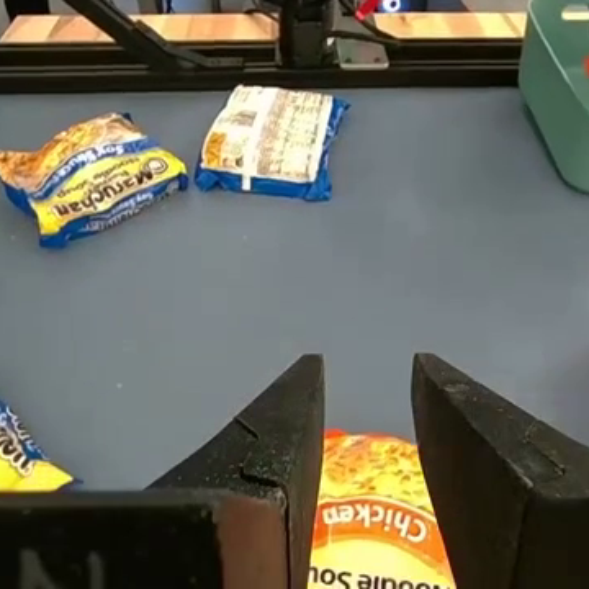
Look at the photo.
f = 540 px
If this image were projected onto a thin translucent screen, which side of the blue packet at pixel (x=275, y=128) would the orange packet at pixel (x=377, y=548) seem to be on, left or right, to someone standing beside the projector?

Right

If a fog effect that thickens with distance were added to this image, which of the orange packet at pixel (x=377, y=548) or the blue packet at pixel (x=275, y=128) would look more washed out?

The blue packet

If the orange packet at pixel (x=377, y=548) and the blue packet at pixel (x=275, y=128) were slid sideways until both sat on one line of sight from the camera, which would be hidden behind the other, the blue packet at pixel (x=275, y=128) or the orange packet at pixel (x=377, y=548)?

The blue packet

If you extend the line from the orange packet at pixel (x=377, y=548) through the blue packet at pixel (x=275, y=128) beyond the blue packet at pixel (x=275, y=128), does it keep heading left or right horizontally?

Left

